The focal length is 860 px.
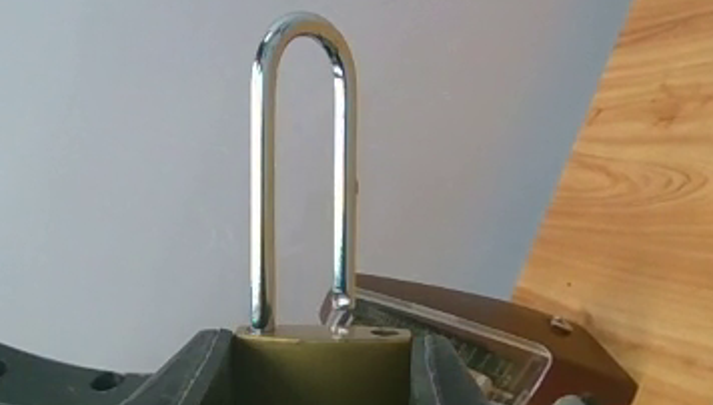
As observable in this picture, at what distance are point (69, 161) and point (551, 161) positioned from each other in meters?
0.43

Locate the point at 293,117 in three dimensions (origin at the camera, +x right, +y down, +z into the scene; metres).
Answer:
(-0.053, -0.071, 0.730)

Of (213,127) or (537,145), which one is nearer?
(213,127)

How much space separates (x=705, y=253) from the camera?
1.846 feet

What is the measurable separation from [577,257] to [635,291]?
3.26 inches

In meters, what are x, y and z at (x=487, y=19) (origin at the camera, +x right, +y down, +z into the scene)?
(0.118, -0.164, 0.785)

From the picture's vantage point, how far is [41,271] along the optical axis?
0.67m

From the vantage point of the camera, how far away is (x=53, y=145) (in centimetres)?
66.6

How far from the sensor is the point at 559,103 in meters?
0.81

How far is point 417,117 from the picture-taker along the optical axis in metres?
0.77

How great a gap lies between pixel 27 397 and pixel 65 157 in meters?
0.49

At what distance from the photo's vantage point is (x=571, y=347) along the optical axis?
0.58 m

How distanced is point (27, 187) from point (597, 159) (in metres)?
0.46

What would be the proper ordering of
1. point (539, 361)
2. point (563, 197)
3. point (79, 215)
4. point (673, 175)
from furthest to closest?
point (563, 197)
point (79, 215)
point (673, 175)
point (539, 361)

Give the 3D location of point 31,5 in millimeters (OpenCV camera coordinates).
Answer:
(-247, -149, 655)

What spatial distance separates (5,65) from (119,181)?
0.396 ft

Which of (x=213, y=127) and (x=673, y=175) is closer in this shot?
(x=673, y=175)

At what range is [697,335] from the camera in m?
0.54

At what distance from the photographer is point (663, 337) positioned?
56.4cm

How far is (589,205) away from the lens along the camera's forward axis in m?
0.70

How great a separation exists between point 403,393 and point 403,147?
63.0 centimetres

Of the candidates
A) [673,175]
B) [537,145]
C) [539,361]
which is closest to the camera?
[539,361]
